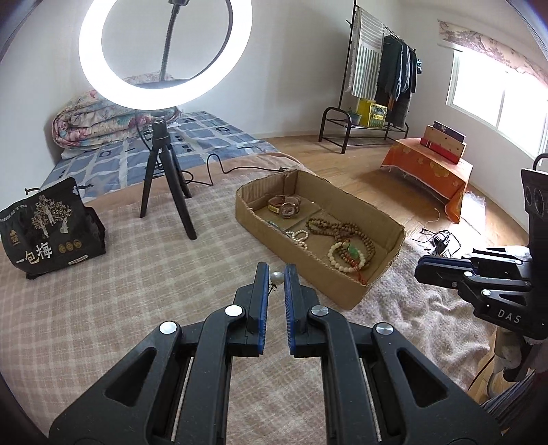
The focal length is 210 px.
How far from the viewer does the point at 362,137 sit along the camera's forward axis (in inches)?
92.08

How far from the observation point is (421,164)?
1.26 metres

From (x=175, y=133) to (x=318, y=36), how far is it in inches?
67.21

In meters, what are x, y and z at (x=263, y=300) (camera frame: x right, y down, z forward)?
(-0.005, 0.037, 0.087)

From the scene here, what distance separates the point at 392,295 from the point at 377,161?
5.869ft

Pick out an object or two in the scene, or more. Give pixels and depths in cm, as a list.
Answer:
- white pearl earring (276, 277): 15.3 cm

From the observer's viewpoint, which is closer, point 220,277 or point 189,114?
point 220,277

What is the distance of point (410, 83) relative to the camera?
64.06 inches

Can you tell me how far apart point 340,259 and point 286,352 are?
17.1cm

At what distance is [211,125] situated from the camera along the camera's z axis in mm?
1020

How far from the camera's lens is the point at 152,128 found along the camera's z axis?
266 mm

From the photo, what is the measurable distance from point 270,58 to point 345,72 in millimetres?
668

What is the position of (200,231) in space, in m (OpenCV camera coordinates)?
(-0.130, 0.027, 0.355)

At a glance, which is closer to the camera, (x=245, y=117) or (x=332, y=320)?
(x=332, y=320)

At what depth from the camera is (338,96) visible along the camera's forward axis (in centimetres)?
201.9

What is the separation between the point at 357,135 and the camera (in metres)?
2.31

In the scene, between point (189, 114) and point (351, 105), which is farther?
point (351, 105)

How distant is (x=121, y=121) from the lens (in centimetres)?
74.9
